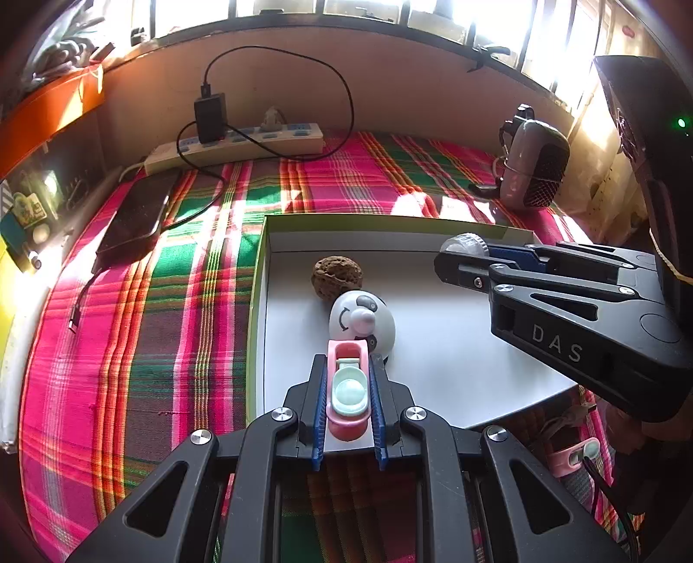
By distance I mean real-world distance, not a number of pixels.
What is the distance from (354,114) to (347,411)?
17.88 inches

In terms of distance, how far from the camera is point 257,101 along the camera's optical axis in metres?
0.33

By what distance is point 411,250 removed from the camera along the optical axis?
0.21 metres

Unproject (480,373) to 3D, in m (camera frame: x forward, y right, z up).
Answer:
(0.153, 0.088, -0.051)

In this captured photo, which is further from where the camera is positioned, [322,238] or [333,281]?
[322,238]

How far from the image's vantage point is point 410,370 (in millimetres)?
151

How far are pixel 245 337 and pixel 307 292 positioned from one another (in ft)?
0.17

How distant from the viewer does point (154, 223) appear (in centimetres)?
19.0

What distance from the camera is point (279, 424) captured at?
0.243ft

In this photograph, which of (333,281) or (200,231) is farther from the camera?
(200,231)

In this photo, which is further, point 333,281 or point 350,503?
point 333,281

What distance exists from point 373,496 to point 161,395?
131 millimetres

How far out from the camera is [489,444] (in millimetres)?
60

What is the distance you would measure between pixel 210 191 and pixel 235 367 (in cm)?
20.8

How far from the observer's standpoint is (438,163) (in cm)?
36.0

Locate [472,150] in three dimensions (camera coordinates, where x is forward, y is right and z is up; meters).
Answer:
(0.446, 0.258, 0.293)

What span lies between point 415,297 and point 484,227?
3.52 inches

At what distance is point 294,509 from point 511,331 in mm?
126

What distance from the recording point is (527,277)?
0.09 m

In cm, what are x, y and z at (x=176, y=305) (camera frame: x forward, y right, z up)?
(16.1, -11.9, -0.8)

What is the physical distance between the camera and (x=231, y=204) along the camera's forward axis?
23.5 cm

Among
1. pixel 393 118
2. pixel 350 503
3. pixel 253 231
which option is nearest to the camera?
pixel 350 503

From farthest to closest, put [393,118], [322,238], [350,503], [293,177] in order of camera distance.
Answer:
[393,118] > [293,177] > [322,238] > [350,503]
